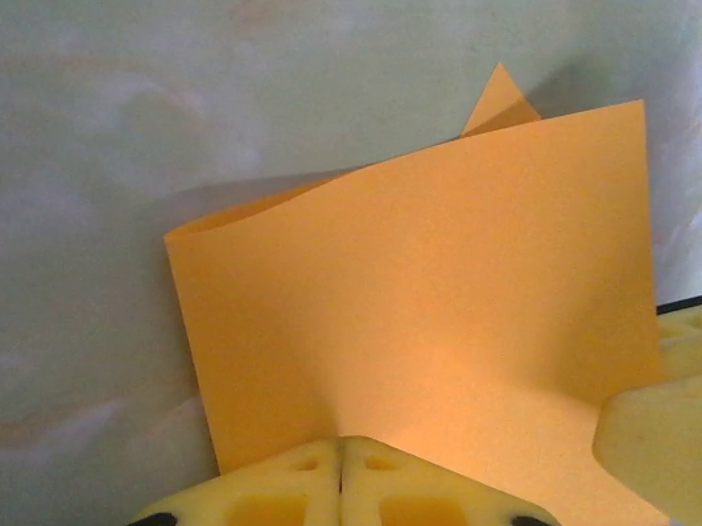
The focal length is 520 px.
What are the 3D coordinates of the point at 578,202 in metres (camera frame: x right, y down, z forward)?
(0.044, -0.012, 0.102)

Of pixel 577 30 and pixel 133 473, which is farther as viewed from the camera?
pixel 577 30

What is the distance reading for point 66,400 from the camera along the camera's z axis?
6.1cm

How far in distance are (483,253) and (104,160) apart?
0.214 feet

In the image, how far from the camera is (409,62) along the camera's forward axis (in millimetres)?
83

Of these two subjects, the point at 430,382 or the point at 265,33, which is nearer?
the point at 265,33

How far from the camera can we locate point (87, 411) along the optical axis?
2.49 inches

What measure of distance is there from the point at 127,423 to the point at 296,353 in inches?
0.99

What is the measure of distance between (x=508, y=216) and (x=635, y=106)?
36mm

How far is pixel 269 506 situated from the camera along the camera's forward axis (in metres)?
0.071

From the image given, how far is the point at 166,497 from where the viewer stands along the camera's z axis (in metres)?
0.073

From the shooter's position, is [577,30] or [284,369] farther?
[577,30]

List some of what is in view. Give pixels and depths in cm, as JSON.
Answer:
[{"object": "paper", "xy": [442, 309], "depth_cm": 9.4}]

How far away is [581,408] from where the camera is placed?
11.4 centimetres

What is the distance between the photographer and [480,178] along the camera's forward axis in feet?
0.304

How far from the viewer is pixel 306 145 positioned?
0.074 m

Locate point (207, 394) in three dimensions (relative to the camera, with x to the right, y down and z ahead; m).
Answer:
(-0.020, 0.019, 0.073)

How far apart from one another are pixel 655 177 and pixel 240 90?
133 millimetres
